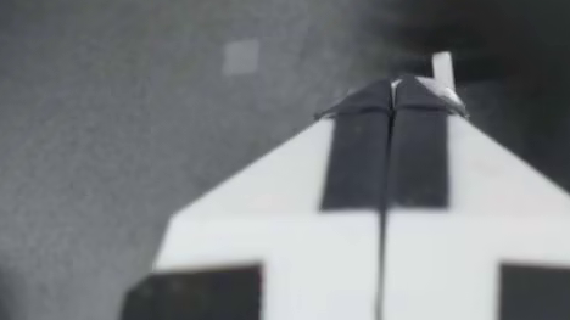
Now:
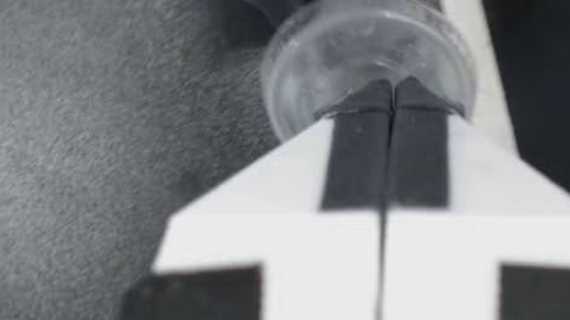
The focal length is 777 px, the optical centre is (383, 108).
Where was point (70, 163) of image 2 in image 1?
[217, 172]
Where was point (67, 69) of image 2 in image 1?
[224, 124]
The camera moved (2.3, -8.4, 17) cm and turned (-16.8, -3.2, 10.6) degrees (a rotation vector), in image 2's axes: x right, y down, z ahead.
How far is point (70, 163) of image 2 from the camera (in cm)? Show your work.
Same point in image 1: (217, 172)
Lens distortion: small
With the camera's turn undone = (217, 172) rotated by (16.8, 3.2, -10.6) degrees = (253, -31)
Parallax in y = -31 - 163 = -194 px
Pixels from centre = -31 - 108 = -139 px
Depth = (focal length × move down - pixels from centre × move ahead) / parallax = (777 × (-8.4) - (-139) × 17) / (-194) = (-6526.8 - (-2363)) / (-194) = -4163.8 / (-194) = 21.5 cm
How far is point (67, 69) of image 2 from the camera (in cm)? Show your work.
Same point in image 1: (224, 124)
Lens distortion: small
With the camera's turn undone = (224, 124) rotated by (16.8, 3.2, -10.6) degrees = (249, -81)
Parallax in x = 249 - 67 = 182 px
Pixels from centre = 249 - 383 = -134 px
Depth = (focal length × move right - pixels from centre × move ahead) / parallax = (777 × 2.3 - (-134) × 17) / 182 = (1787.1 - (-2278)) / 182 = 4065.1 / 182 = 22.3 cm
